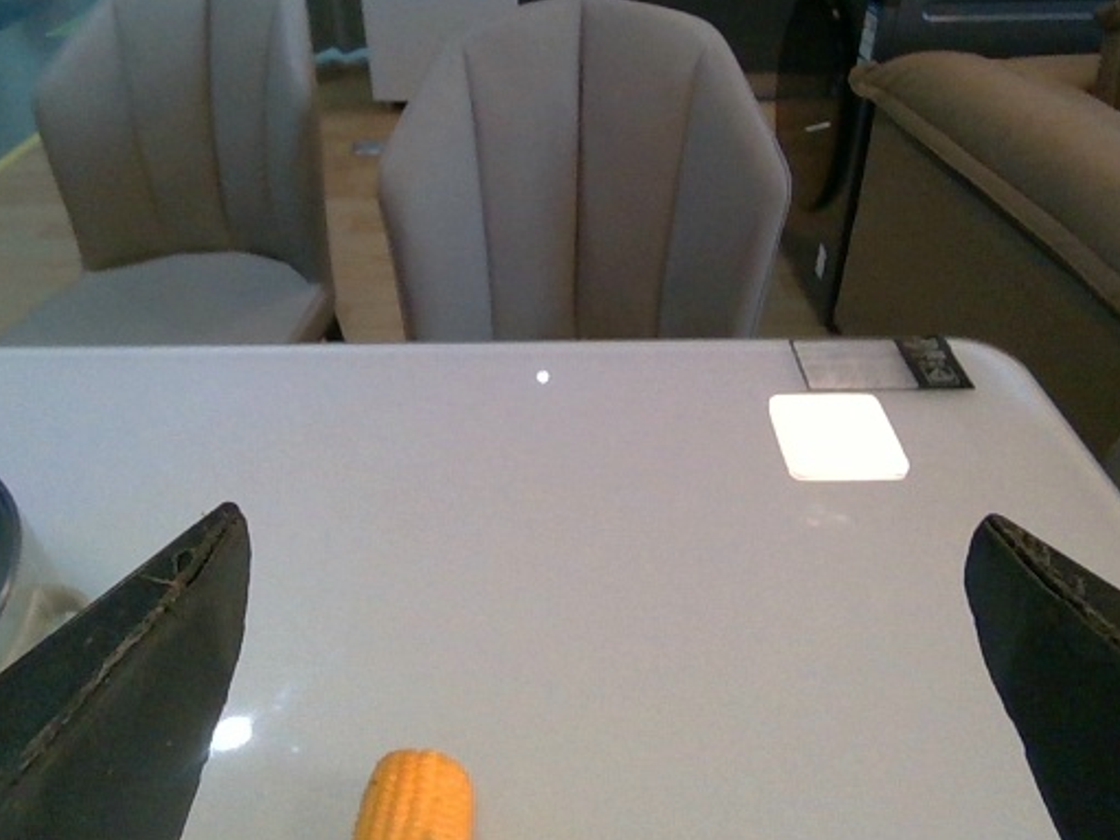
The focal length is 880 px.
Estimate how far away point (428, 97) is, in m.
0.997
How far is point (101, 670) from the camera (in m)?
0.072
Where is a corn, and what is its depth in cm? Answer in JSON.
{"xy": [415, 812], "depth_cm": 36.8}
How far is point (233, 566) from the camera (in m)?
0.095
